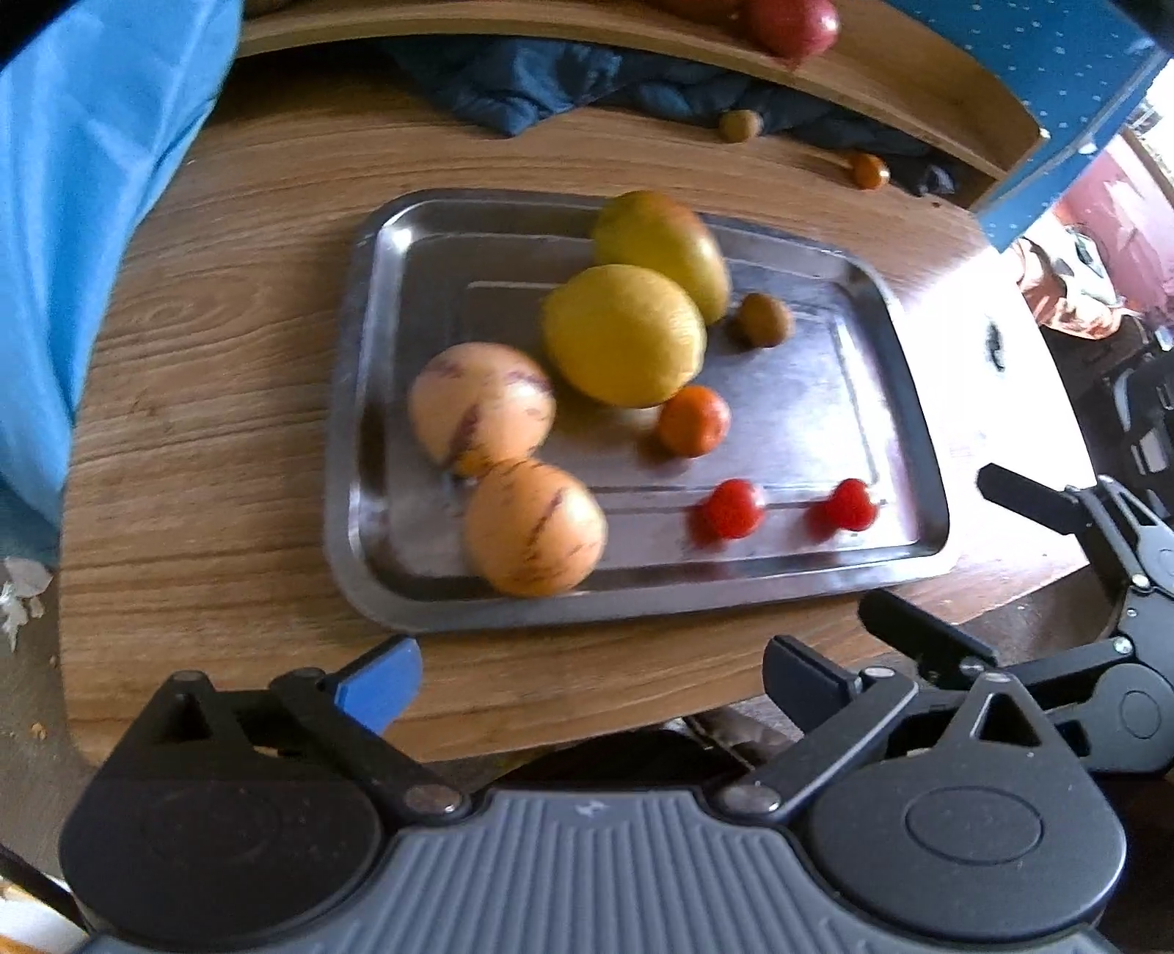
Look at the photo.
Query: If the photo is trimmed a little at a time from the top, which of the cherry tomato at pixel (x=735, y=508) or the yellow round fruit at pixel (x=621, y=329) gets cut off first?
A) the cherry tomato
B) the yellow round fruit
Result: B)
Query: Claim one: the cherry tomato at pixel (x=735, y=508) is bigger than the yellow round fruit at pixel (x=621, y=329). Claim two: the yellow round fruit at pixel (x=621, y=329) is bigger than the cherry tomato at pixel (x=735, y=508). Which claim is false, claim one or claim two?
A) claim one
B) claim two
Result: A)
